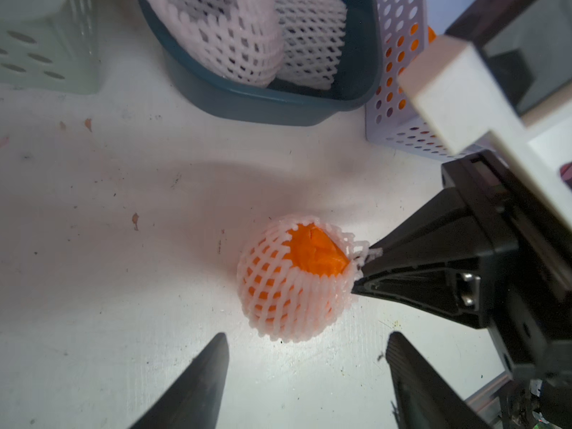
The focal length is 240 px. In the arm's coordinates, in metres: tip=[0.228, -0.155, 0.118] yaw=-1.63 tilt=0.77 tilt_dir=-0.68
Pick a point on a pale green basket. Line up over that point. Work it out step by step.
Pale green basket: at (29, 40)
Spot straight below the gripper: (271, 320)
Gap right in the picture ≈ -0.109 m
Gap up in the picture ≈ 0.121 m
Picture right, in the arm's axes = (cos(yaw), sin(yaw)) = (cos(-1.63), sin(-1.63)) = (-0.059, -0.998)
Picture up, in the arm's axes = (-sin(yaw), cos(yaw)) = (0.998, -0.059)
Move = gap right × picture right + gap up × picture up = -0.109 × (-0.059, -0.998) + 0.121 × (0.998, -0.059) = (0.127, 0.102) m
New position = tip + move = (0.228, -0.155) + (0.127, 0.102) = (0.355, -0.053) m
Distance to move = √(0.127² + 0.102²) = 0.163 m
Lined up already (within 0.02 m)? 0.163 ≥ 0.02, so no
